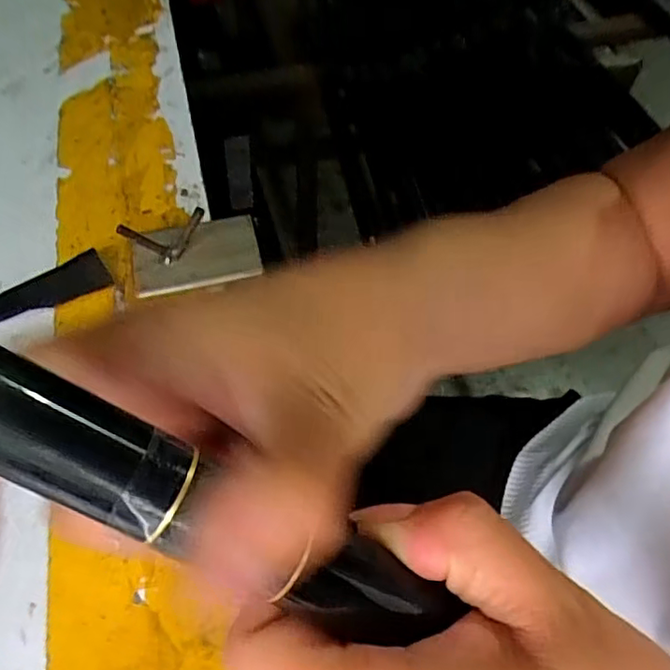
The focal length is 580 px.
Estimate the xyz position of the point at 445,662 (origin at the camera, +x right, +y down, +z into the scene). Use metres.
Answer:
(0.023, 0.068, 0.119)

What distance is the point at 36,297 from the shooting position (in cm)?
37.0

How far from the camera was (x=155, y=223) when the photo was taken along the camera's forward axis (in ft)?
1.352

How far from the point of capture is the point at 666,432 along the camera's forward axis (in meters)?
0.245

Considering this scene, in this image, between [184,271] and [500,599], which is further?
[184,271]

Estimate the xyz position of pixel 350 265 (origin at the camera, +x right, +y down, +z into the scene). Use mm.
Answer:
(5, -21, 172)

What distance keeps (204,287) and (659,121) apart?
0.855m

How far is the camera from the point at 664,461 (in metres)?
0.250

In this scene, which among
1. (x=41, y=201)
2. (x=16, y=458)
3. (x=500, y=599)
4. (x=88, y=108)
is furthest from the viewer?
(x=88, y=108)

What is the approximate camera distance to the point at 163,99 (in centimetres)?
48.6

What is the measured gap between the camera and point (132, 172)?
1.431 feet

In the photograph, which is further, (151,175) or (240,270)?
(151,175)

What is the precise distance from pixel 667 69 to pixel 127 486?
102.6 cm

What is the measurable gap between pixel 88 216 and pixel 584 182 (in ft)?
1.075

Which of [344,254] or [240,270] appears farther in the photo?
[240,270]

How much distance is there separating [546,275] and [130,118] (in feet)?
1.235

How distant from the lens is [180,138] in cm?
46.2

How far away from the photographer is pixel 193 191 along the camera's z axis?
427 millimetres

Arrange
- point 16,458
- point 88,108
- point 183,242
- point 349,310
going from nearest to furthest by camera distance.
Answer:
1. point 16,458
2. point 349,310
3. point 183,242
4. point 88,108

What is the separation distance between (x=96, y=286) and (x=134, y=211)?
0.071 meters

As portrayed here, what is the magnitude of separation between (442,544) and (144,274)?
304 mm

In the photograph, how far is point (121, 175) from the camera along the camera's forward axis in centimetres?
43.6

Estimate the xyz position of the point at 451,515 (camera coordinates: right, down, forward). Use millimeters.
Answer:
(27, 43, 136)
